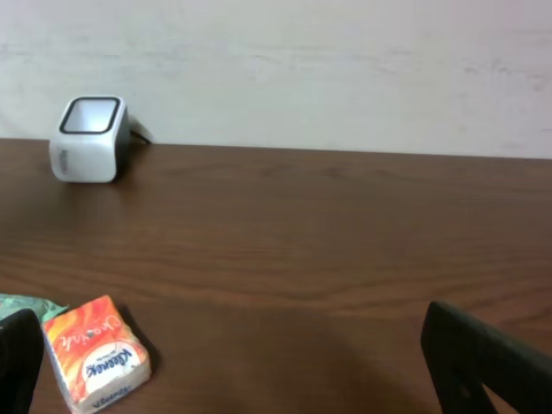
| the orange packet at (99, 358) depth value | 24cm |
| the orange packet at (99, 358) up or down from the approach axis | down |
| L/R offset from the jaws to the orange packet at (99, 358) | left: 8cm |
